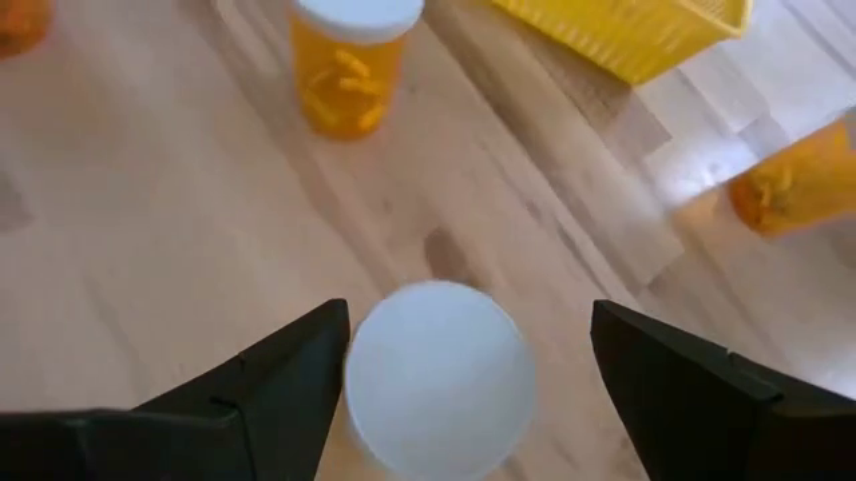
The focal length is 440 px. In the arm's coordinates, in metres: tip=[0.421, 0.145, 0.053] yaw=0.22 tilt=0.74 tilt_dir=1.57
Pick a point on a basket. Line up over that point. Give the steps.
Basket: at (629, 34)
Spot straight below the gripper: (430, 345)
Gap right in the picture ≈ 0.091 m
Gap up in the picture ≈ 0.145 m
Picture right, in the arm's axes = (cos(yaw), sin(yaw)) = (cos(0.22), sin(0.22)) = (0.976, 0.218)
Picture up, in the arm's axes = (-sin(yaw), cos(yaw)) = (-0.218, 0.976)
Move = gap right × picture right + gap up × picture up = 0.091 × (0.976, 0.218) + 0.145 × (-0.218, 0.976) = (0.057, 0.161) m
Target = tip + move = (0.421, 0.145) + (0.057, 0.161) = (0.478, 0.306) m
Distance to move = √(0.057² + 0.161²) = 0.171 m
Lined up already (within 0.02 m)? 0.171 ≥ 0.02, so no
